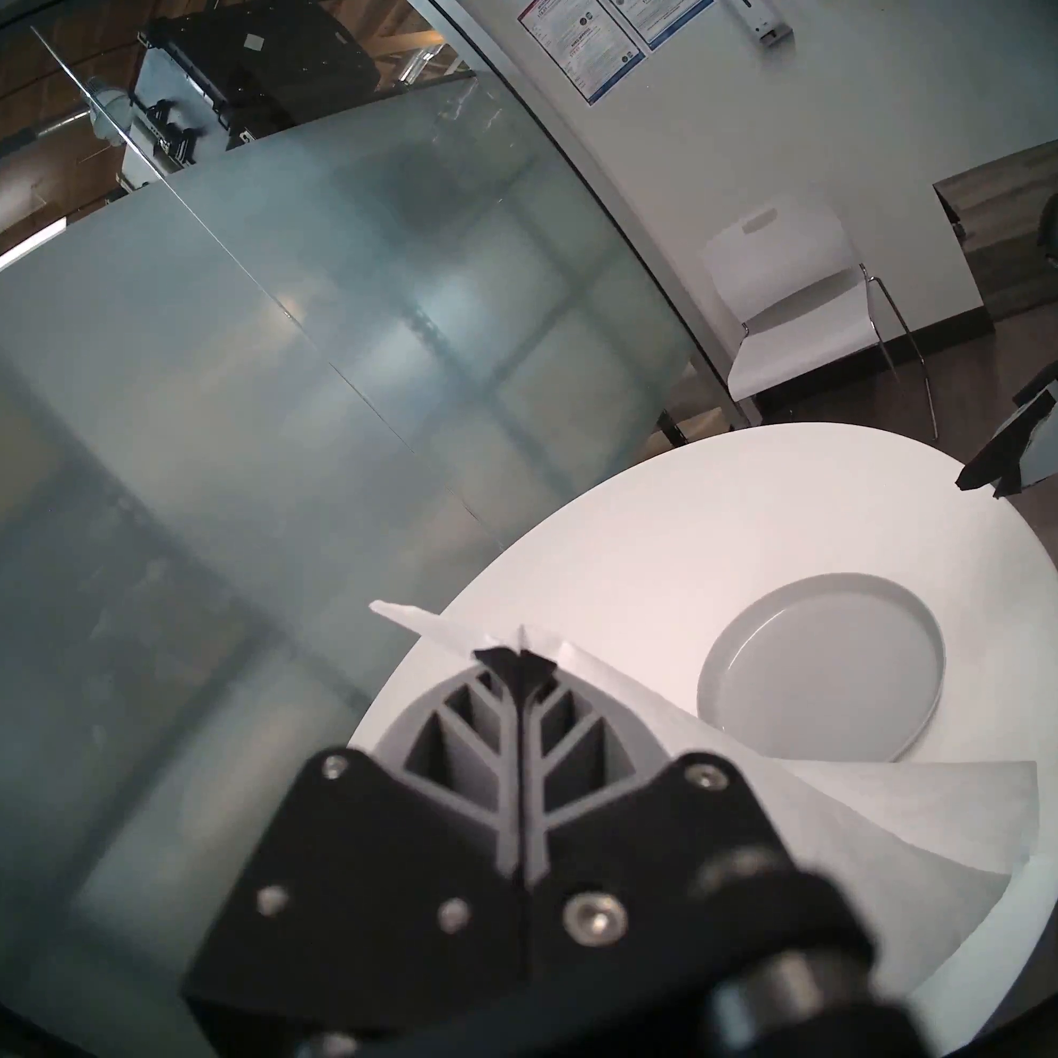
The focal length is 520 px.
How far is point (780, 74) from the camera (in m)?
1.323
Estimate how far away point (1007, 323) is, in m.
1.489
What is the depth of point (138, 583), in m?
0.764
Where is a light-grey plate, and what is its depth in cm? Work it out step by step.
Location: (826, 670)
Edges: (706, 660), (943, 671)
Apparent span = √((943 − 706)² + (671 − 660)²) = 237 px
Actual span ≈ 17.7 cm
Depth = focal length × actual span ÷ apparent span = 520 × 17.7 ÷ 237 = 38.8 cm
